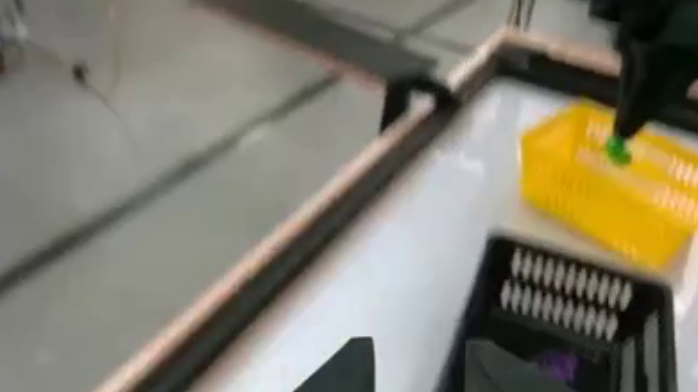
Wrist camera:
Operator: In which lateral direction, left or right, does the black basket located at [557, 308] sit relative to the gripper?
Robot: Right, I think.
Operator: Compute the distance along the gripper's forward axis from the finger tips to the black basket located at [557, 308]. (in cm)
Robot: Looks like 24.3 centimetres.
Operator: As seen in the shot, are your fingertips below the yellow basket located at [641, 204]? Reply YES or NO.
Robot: YES.
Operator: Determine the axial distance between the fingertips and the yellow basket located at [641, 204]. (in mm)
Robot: Approx. 302 millimetres.
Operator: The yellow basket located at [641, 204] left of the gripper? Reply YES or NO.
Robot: NO
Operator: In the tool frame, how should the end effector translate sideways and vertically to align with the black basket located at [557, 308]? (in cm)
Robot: To line the gripper up with the black basket located at [557, 308] in its own frame, it should move 10.9 centimetres to the right and 9.9 centimetres down.
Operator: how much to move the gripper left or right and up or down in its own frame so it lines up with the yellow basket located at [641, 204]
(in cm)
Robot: It's 18.0 centimetres to the right and 4.5 centimetres down in the gripper's frame.
